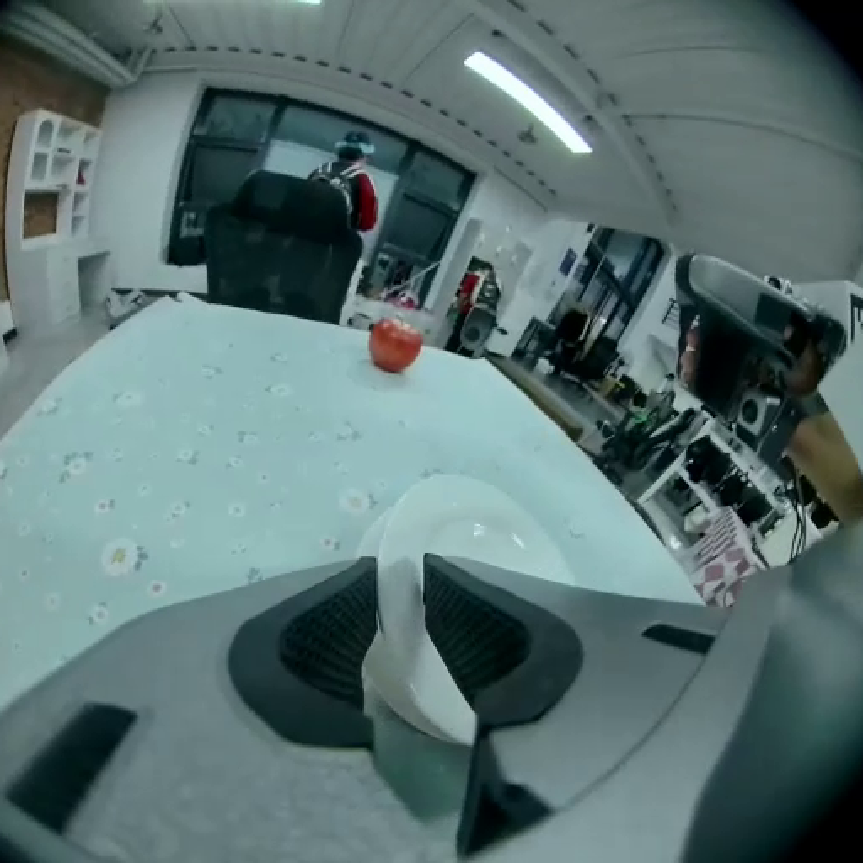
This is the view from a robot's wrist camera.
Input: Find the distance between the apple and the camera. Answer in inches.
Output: 13.8
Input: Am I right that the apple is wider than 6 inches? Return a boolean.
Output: False
